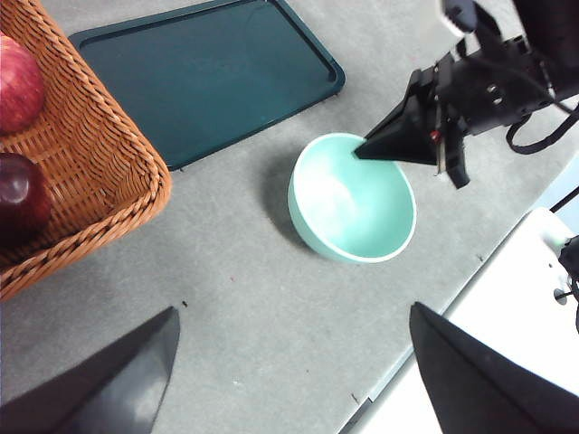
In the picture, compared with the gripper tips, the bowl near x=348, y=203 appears higher.
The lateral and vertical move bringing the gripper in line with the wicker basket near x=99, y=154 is 15 cm to the left and 1 cm up.
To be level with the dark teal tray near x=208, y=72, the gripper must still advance 35 cm.
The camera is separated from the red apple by 28 cm.
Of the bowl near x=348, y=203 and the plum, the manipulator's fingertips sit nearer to the plum.
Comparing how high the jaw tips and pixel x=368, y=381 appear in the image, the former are higher.
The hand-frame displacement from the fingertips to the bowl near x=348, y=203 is 5 cm to the right, 6 cm down and 29 cm forward.
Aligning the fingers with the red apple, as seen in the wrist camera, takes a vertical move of 5 cm up.
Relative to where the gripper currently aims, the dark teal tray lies 9 cm to the left and 6 cm up.
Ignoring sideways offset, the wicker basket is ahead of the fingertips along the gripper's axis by 21 cm.
